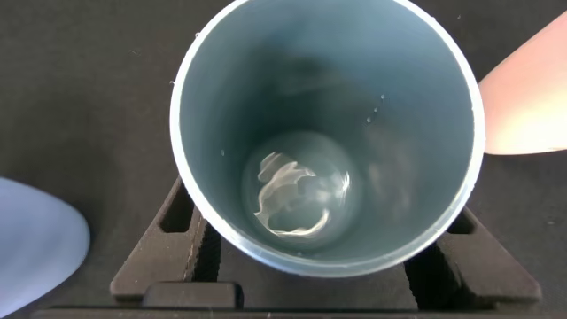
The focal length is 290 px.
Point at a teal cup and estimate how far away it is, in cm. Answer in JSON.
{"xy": [306, 80], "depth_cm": 12.0}
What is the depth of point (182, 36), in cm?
22.3
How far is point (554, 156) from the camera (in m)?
0.220
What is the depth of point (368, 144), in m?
0.131
